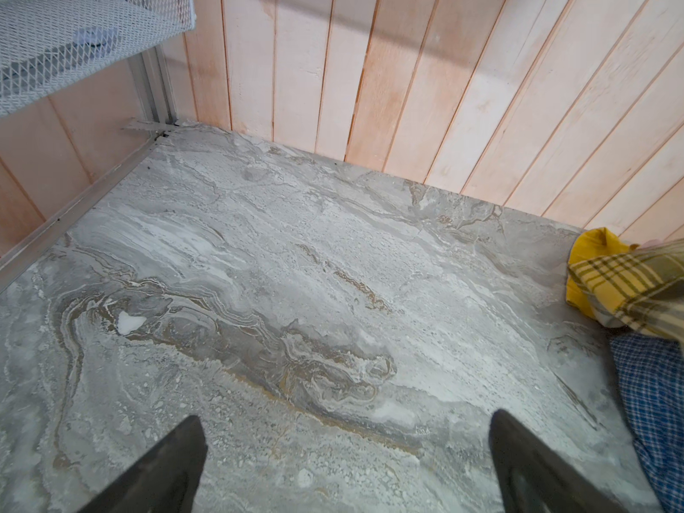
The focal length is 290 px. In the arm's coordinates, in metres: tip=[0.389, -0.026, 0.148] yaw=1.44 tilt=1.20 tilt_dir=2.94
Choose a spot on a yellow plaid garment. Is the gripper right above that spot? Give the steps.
Yellow plaid garment: pixel (683, 289)
Spot straight below the gripper: (307, 485)
Gap right in the image: about 0.331 m
Gap up in the image: about 0.132 m
Image right, in the arm's axes = (cos(yaw), sin(yaw)) = (cos(1.44), sin(1.44)) = (0.130, 0.991)
Image up, in the arm's axes = (-sin(yaw), cos(yaw)) = (-0.991, 0.130)
Move = gap right * image right + gap up * image up = 0.331 * (0.130, 0.991) + 0.132 * (-0.991, 0.130) = (-0.088, 0.345) m
New position = tip + move = (0.389, -0.026) + (-0.088, 0.345) = (0.301, 0.319) m
Distance to move = sqrt((-0.088)^2 + 0.345^2) = 0.356 m
Lined up (within 0.02 m)? 0.356 >= 0.02, so no
